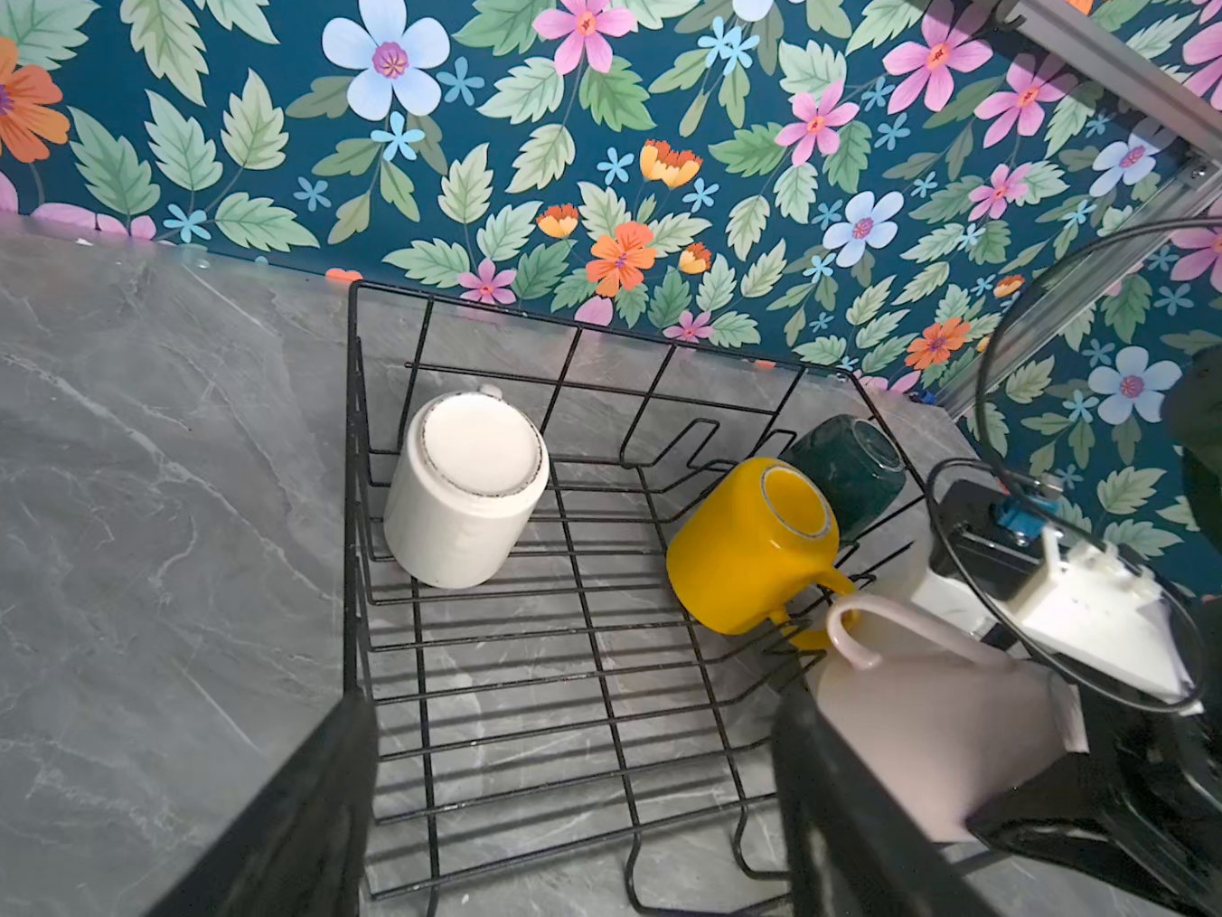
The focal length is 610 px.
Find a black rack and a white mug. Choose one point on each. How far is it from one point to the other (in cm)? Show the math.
Black rack: pixel (574, 723), depth ≈ 36.2 cm
White mug: pixel (472, 462), depth ≈ 33.3 cm
Gap in the image plane ≈ 16.0 cm
Depth gap = 36.2 - 33.3 = 2.9 cm
Straight-line distance = √(gap in the image plane² + depth gap²) = √(16.0² + 2.9²) = 16.3 cm
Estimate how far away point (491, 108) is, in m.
0.486
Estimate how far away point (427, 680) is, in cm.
34.5
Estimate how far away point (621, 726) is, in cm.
37.5
